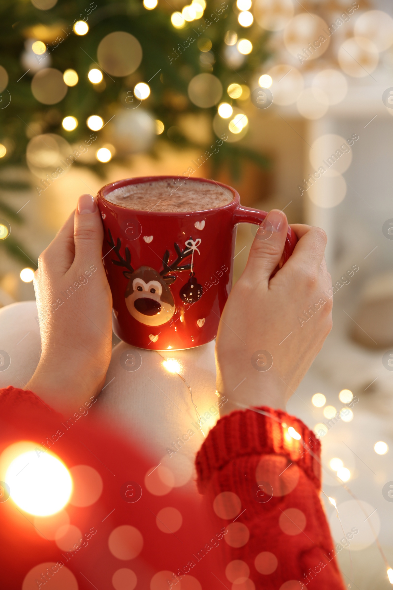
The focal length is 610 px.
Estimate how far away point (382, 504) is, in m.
0.47
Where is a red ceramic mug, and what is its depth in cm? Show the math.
Location: (172, 267)
Edges: (135, 344), (211, 182)
Span in the image = sqrt((211 - 135)**2 + (344 - 182)**2) = 179 px
True span ~ 11.0 cm
Depth = focal length * true span / span in the image = 610 * 11.0 / 179 = 37.5 cm
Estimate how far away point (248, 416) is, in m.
0.33
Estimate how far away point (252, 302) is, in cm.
37.1
